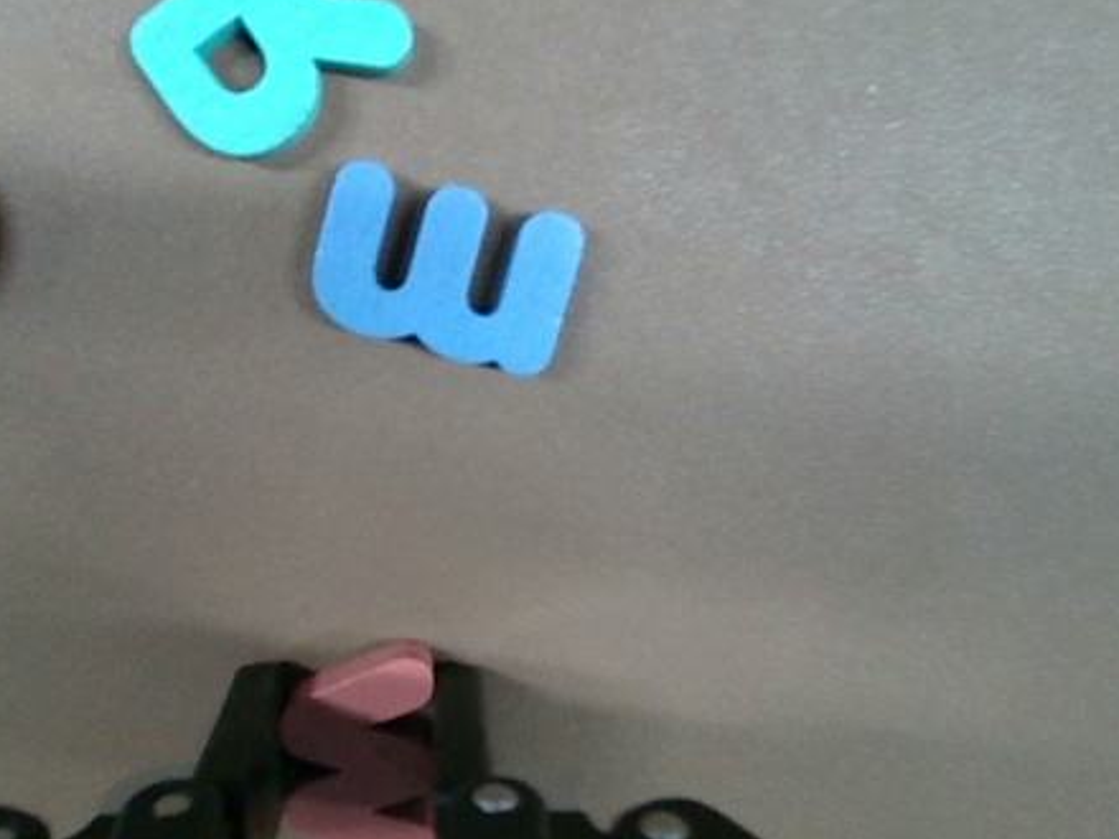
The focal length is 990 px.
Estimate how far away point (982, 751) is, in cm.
15.7
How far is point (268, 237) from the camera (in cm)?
14.9
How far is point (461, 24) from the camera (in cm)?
14.4
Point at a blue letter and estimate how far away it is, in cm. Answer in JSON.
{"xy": [425, 308], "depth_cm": 14.2}
